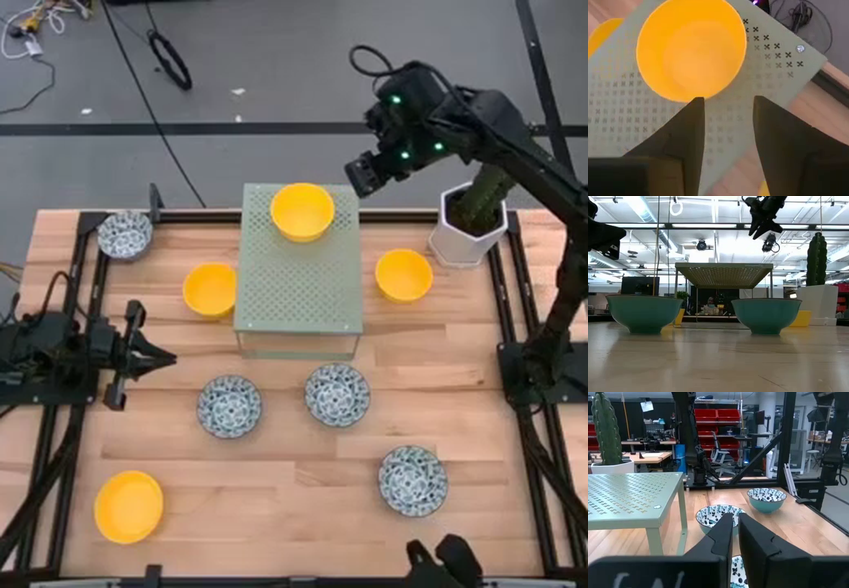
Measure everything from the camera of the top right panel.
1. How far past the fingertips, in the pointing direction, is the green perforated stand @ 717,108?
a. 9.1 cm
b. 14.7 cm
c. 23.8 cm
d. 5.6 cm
b. 14.7 cm
